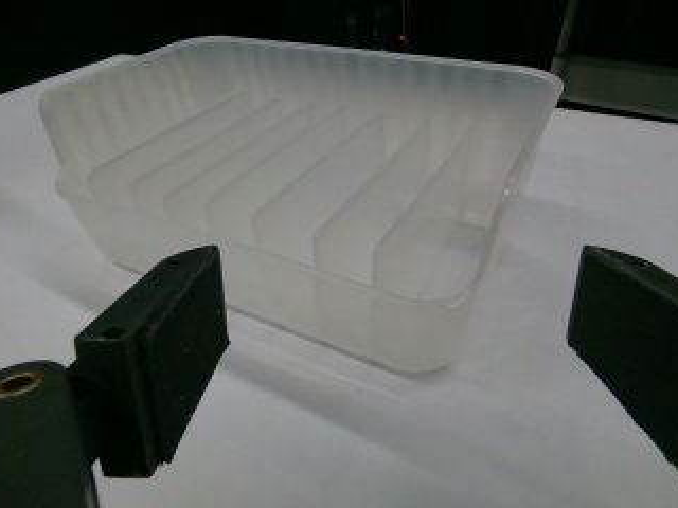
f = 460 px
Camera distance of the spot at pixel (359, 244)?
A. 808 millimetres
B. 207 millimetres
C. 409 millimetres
B.
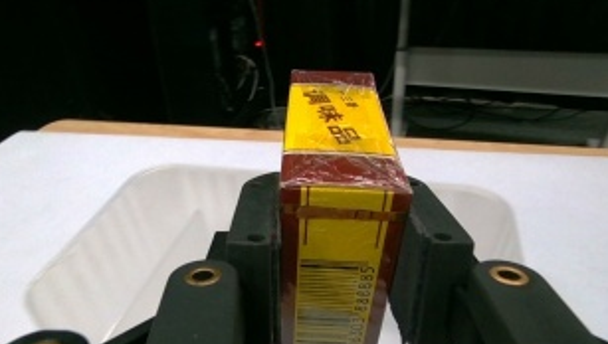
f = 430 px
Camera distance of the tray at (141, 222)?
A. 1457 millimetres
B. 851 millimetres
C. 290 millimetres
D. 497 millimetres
C.
